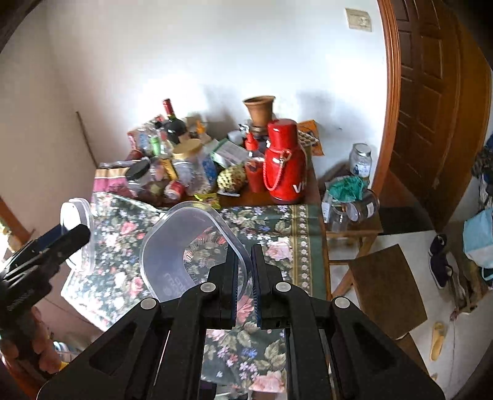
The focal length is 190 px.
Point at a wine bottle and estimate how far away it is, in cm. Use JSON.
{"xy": [173, 120], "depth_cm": 52.4}
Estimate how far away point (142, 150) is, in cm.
74.1
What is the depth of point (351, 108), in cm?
54.0
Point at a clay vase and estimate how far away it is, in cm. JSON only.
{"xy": [259, 111], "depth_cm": 41.9}
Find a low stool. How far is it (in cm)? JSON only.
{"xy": [385, 286], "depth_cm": 43.9}
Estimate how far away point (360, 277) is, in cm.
49.4
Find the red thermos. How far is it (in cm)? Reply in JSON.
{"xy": [285, 163], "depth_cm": 37.1}
